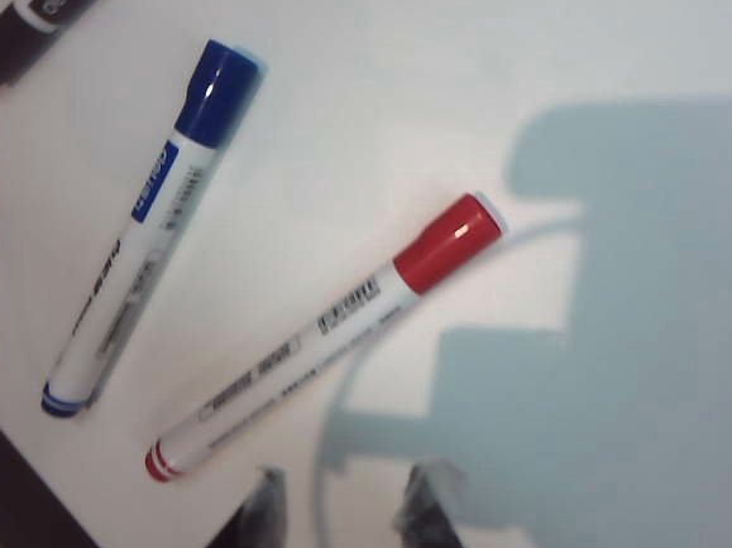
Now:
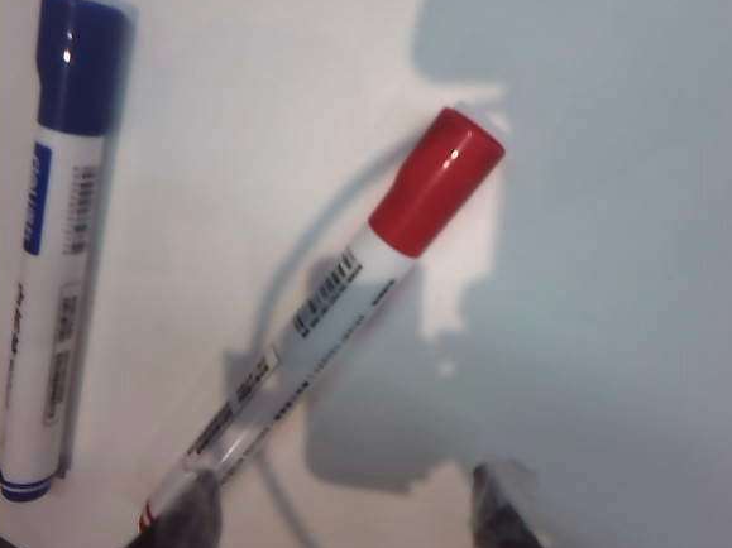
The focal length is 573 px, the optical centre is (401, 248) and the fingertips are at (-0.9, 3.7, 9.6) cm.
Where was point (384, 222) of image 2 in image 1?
[404, 264]
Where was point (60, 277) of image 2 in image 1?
[150, 243]
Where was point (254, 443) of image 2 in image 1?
[260, 410]
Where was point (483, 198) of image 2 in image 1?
[477, 266]
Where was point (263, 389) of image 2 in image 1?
[280, 368]
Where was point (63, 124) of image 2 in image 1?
[192, 133]
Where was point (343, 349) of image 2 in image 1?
[349, 351]
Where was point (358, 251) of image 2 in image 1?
[380, 279]
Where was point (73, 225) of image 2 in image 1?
[174, 208]
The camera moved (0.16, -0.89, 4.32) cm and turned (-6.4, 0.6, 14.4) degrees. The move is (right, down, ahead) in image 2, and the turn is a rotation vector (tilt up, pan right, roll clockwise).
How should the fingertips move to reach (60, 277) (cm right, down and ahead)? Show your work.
Same point in image 1: (150, 243)
Lens distortion: small
With the camera's turn undone = (150, 243) rotated by (6.4, -0.6, -14.4) degrees = (141, 243)
Disparity in x = 141 - 60 = 81 px
Pixels from centre = 141 - 401 = -260 px
Depth = (focal length * move right - pixels from centre * move ahead) / disparity = (573 * 0.16 - (-260) * 4.32) / 81 = (91.68 - (-1123.2)) / 81 = 1214.88 / 81 = 15.0 cm
Right of the camera = (x - centre x) * depth / focal length = (60 - 401) * 15.0 / 573 = -8.9 cm
Down from the camera = (y - centre y) * depth / focal length = (277 - 248) * 15.0 / 573 = 0.8 cm
Offset = (right, down, depth) - fingertips = (-8.9, 0.8, 15.0) - (-0.9, 3.7, 9.6) = (-8.0, -2.9, 5.4) cm
If I closed now, would that point be between the fingertips? no
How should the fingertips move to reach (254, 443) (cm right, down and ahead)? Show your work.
Same point in image 1: (260, 410)
Lens distortion: small
With the camera's turn undone = (260, 410) rotated by (6.4, -0.6, -14.4) degrees = (293, 373)
Disparity in y = 373 - 443 = -70 px
Pixels from centre = 373 - 248 = 125 px
Depth = (focal length * move down - pixels from centre * move ahead) / disparity = (573 * (-0.89) - 125 * 4.32) / (-70) = (-509.97 - 540) / (-70) = -1049.97 / (-70) = 15.0 cm
Right of the camera = (x - centre x) * depth / focal length = (254 - 401) * 15.0 / 573 = -3.8 cm
Down from the camera = (y - centre y) * depth / focal length = (443 - 248) * 15.0 / 573 = 5.1 cm
Offset = (right, down, depth) - fingertips = (-3.8, 5.1, 15.0) - (-0.9, 3.7, 9.6) = (-2.9, 1.4, 5.4) cm
If I closed now, would that point be between the fingertips? no
